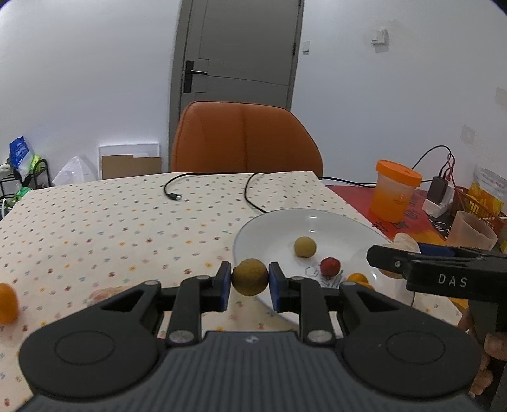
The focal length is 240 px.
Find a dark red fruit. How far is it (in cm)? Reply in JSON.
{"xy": [330, 265], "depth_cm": 24.7}
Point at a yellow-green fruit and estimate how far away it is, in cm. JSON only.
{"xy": [249, 278], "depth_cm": 13.6}
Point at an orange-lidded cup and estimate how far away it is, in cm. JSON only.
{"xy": [396, 182], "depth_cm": 38.1}
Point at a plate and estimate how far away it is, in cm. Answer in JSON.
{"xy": [266, 238], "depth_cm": 28.4}
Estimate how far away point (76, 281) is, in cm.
19.9
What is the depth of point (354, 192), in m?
0.532
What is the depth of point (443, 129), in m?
0.601
